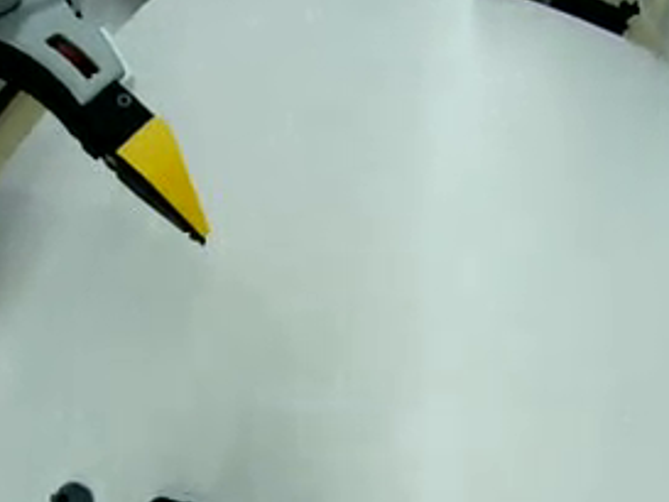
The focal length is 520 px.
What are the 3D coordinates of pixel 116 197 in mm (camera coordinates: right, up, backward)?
(-120, 36, -275)

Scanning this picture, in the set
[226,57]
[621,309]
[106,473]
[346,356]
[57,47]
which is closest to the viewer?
[57,47]

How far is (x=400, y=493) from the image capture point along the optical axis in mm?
192

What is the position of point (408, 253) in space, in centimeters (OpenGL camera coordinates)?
(3.7, -0.1, -26.1)

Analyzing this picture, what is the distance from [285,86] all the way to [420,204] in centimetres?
12.6

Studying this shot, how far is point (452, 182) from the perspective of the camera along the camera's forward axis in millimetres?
292

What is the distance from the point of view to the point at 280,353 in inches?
8.84

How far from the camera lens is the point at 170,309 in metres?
0.23

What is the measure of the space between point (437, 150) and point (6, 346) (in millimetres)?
261

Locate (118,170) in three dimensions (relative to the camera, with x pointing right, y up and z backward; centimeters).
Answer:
(-7.4, 3.2, -17.3)

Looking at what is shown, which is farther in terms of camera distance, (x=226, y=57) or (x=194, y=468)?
(x=226, y=57)

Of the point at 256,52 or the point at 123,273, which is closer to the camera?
the point at 123,273

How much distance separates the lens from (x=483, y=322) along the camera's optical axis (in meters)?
0.24

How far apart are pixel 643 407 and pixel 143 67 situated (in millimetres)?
381

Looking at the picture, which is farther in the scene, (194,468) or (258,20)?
(258,20)

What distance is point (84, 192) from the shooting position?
0.909ft

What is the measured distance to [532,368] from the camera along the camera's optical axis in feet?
0.75

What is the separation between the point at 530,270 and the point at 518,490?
0.379 feet

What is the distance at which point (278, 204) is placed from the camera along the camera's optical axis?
0.898ft

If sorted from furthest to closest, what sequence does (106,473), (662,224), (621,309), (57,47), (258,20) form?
(258,20)
(662,224)
(621,309)
(106,473)
(57,47)

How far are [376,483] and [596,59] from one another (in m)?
0.41

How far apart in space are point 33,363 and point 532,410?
0.779 ft

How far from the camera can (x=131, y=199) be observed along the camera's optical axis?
10.77 inches
